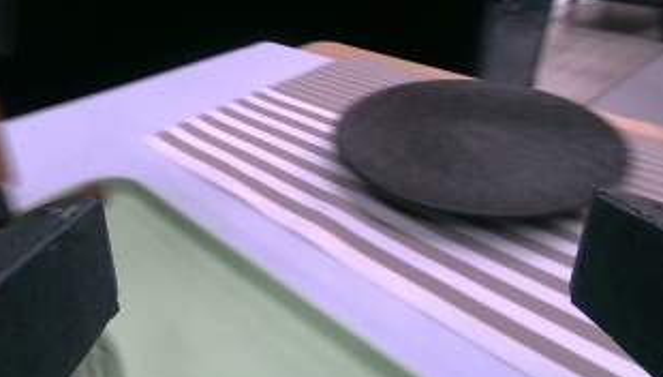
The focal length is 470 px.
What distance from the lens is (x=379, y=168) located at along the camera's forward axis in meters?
0.332

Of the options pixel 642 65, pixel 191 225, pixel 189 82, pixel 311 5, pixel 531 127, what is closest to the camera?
pixel 191 225

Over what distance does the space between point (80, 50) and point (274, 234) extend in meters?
0.698

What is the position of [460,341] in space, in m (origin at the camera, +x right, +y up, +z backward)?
(0.062, -0.074, -0.224)

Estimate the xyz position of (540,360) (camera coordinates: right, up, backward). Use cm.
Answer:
(9.6, -8.0, -21.4)

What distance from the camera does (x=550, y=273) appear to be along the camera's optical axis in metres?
0.261

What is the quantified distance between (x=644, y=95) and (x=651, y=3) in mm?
977

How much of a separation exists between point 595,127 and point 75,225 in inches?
14.81

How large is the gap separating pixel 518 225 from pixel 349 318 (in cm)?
13.0

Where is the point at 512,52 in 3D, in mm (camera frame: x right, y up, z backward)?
(654, 491, -1749)

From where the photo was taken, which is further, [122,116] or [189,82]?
[189,82]

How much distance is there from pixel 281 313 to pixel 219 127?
0.765 feet

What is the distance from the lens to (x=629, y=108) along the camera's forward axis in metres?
2.073

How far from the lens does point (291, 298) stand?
0.234m

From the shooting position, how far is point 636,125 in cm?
45.8

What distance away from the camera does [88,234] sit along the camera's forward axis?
75 millimetres

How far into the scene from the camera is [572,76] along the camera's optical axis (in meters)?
2.412

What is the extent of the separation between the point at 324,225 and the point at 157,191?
0.130m

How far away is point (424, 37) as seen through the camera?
4.796 feet

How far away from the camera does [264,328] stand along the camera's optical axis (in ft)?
0.740

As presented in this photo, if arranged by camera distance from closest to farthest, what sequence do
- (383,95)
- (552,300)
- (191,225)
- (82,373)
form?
1. (82,373)
2. (552,300)
3. (191,225)
4. (383,95)

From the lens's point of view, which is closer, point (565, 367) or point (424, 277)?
point (565, 367)

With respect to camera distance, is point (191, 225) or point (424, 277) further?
point (191, 225)
